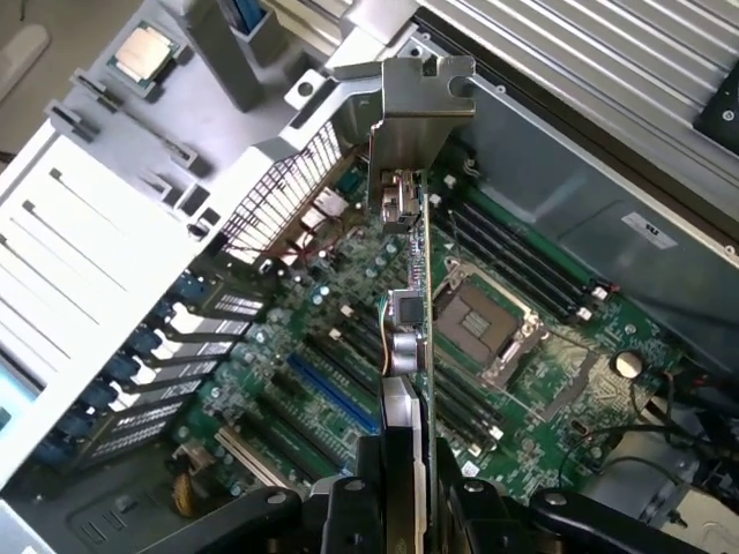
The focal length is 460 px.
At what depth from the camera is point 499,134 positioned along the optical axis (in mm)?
280

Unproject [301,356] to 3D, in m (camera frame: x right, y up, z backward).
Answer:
(-0.055, -0.061, -0.376)

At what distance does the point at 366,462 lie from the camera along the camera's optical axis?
0.121m

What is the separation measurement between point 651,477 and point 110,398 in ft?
1.297

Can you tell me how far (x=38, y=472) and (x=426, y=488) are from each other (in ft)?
0.830

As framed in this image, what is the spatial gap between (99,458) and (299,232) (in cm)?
21.2

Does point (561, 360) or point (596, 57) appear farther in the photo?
point (596, 57)

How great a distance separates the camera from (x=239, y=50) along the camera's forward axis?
0.357m

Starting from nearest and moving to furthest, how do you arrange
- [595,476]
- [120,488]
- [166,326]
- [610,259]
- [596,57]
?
[166,326], [120,488], [610,259], [595,476], [596,57]

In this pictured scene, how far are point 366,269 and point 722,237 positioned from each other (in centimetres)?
23.8

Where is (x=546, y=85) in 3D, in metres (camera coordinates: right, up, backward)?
(0.163, 0.180, -0.413)

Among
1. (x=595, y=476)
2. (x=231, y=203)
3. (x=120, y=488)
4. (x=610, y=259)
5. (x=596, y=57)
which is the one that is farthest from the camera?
(x=596, y=57)

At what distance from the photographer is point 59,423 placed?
25.4 cm

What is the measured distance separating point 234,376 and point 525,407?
0.238 m

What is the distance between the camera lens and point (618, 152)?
22.7 centimetres

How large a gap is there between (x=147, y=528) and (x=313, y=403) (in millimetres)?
141

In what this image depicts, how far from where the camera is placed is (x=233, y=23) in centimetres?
38.6

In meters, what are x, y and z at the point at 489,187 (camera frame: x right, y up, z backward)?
(0.099, 0.078, -0.375)

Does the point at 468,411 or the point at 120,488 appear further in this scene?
the point at 468,411

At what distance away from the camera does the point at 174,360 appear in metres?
0.294

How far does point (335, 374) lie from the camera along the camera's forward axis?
1.220ft

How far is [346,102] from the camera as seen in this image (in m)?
0.262
